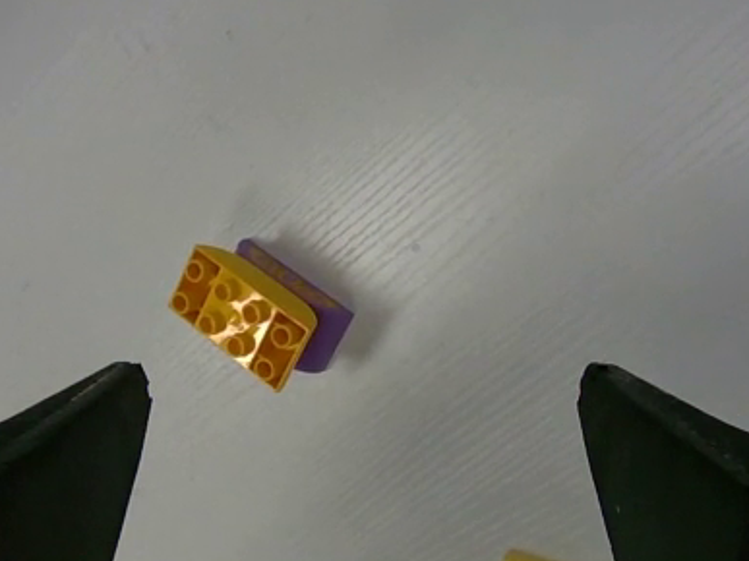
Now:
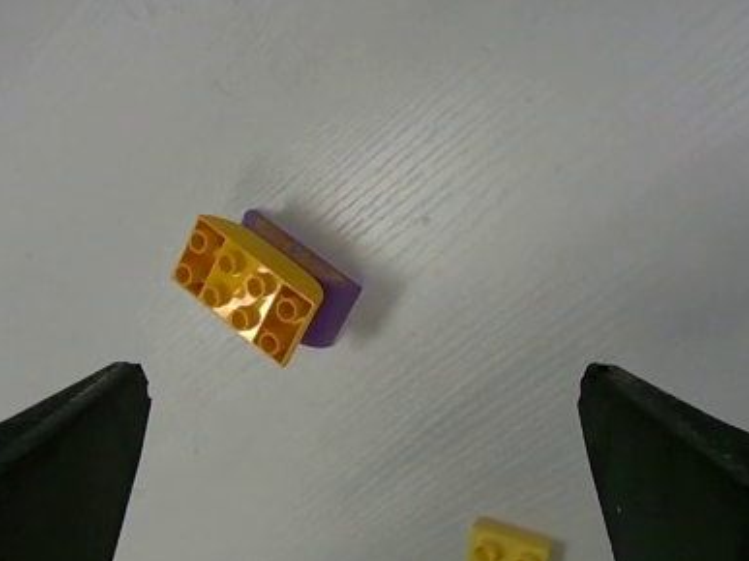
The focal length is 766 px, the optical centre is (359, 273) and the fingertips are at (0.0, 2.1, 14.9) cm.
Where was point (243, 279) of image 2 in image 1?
[238, 307]
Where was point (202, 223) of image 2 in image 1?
[198, 253]
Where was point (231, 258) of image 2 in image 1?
[226, 286]
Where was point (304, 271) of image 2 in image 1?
[298, 298]
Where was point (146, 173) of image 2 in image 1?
[141, 204]
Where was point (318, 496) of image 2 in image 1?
[314, 519]
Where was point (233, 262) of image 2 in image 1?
[228, 290]
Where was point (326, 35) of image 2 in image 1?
[316, 70]
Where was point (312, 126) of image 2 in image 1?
[304, 158]
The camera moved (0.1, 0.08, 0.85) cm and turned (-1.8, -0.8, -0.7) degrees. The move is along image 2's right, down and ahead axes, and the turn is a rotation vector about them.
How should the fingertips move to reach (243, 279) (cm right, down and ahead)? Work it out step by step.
Match in image 1: (238, 307)
Lens distortion: small
With the camera's turn undone = (238, 307) rotated by (1.8, 0.8, 0.7) degrees = (249, 281)
Disparity in x = 249 - 243 = 6 px, too small to triangulate
Depth ≈ 30.0 cm
Right of the camera = (x - centre x) · depth / focal length = (243 - 359) · 30.0 / 766 = -4.5 cm
Down from the camera = (y - centre y) · depth / focal length = (279 - 273) · 30.0 / 766 = 0.2 cm
Offset = (right, down, depth) - fingertips = (-4.5, 0.2, 30.0) - (0.0, 2.1, 14.9) = (-4.5, -1.9, 15.1) cm
Is that point where the fingertips would close? no
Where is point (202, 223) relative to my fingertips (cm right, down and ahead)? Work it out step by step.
Match in image 1: (198, 253)
Lens distortion: small
With the camera's turn undone = (198, 253) rotated by (1.8, 0.8, 0.7) degrees = (209, 227)
Disparity in x = 209 - 202 = 7 px, too small to triangulate
Depth ≈ 30.7 cm
Right of the camera = (x - centre x) · depth / focal length = (202 - 359) · 30.7 / 766 = -6.3 cm
Down from the camera = (y - centre y) · depth / focal length = (223 - 273) · 30.7 / 766 = -2.0 cm
Offset = (right, down, depth) - fingertips = (-6.3, -2.0, 30.7) - (0.0, 2.1, 14.9) = (-6.3, -4.1, 15.8) cm
Is that point where the fingertips would close? no
